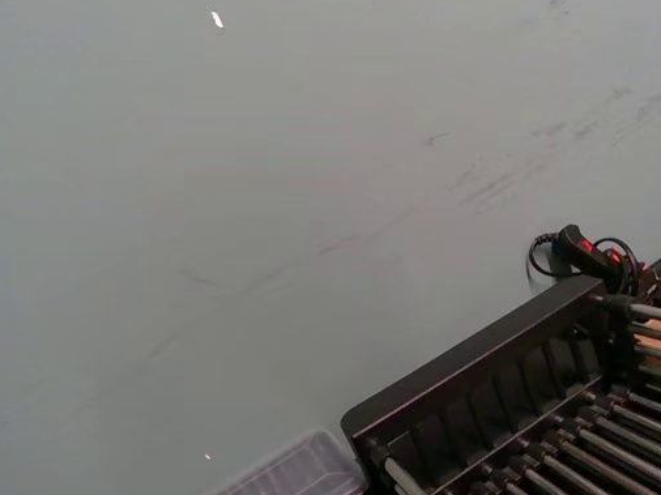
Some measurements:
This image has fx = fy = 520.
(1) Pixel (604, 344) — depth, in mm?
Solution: 400 mm
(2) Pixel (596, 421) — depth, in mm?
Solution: 375 mm
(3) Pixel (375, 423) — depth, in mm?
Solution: 364 mm
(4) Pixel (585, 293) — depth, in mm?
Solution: 393 mm
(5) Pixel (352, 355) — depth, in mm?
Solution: 443 mm
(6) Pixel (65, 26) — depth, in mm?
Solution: 328 mm
